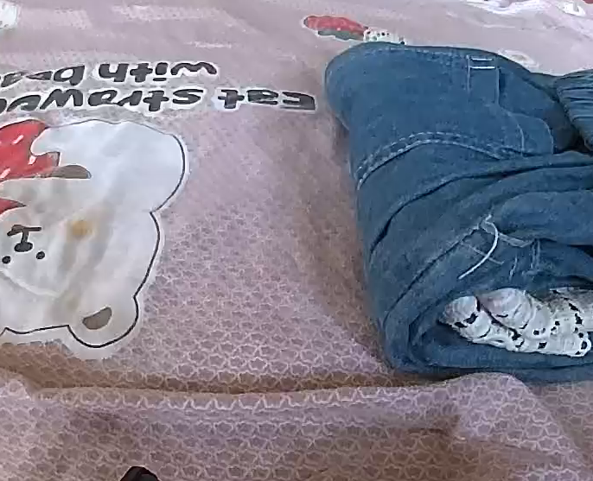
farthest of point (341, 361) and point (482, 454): point (341, 361)
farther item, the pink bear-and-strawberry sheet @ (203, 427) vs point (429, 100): point (429, 100)
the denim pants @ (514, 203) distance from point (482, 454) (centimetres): 6.9
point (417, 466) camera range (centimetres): 12.9
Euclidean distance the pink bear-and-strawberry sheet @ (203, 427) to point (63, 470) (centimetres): 4.1
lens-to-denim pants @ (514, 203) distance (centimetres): 12.8
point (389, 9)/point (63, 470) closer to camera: point (63, 470)
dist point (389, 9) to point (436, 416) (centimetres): 41.4
